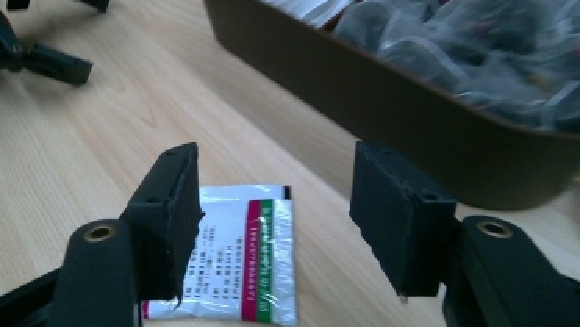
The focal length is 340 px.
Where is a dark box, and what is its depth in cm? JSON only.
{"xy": [505, 165], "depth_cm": 12.9}
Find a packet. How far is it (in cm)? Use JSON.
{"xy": [239, 287], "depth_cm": 15.7}
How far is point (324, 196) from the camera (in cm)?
18.0
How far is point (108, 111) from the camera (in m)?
0.245
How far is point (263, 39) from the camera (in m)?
0.204
